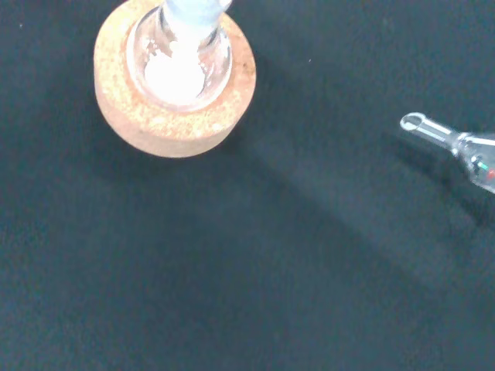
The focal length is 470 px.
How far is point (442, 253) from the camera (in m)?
0.283
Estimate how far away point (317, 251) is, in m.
0.260
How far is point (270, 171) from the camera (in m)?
0.263
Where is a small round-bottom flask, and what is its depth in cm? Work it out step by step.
Pixel: (179, 53)
Endpoints: (127, 56), (231, 56)
Size in the image = 231 - 127 = 104 px
Actual size ≈ 4.9 cm
Depth = focal length * actual size / size in the image = 470 * 4.9 / 104 = 22.1 cm
